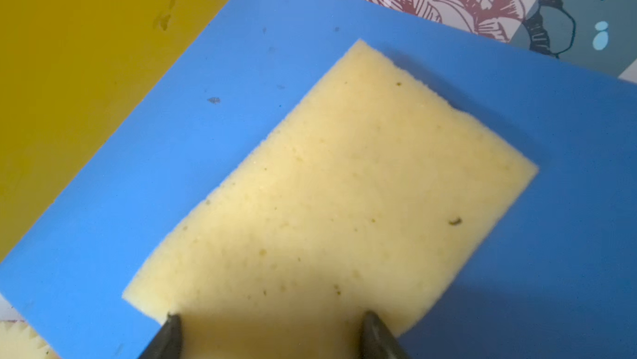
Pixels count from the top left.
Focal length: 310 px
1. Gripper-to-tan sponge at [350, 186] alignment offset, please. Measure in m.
right: 0.03 meters, then up: 0.03 meters
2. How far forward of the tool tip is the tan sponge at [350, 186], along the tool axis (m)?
0.02 meters
